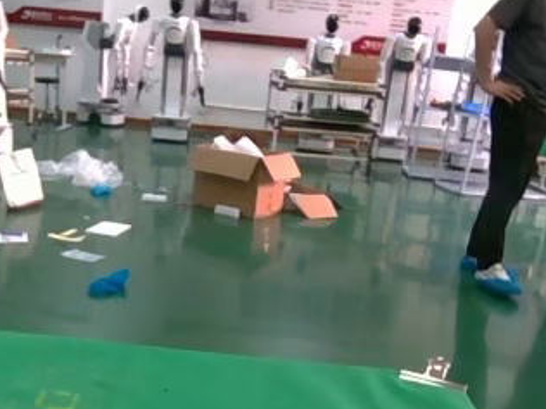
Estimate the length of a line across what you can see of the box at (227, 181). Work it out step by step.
True size ~ 59.1 cm
Edges: (196, 178), (285, 187)
Size in pixels = sqrt((285 - 196)**2 + (187 - 178)**2) = 89 px
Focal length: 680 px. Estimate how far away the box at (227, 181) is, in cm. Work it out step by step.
Distance = focal length * true size / size in pixels = 680 * 59.1 / 89 = 451.6 cm
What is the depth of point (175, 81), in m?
6.37
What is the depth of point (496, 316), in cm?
311.6
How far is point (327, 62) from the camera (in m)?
6.03
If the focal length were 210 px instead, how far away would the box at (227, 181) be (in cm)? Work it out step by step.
Distance = focal length * true size / size in pixels = 210 * 59.1 / 89 = 139.4 cm
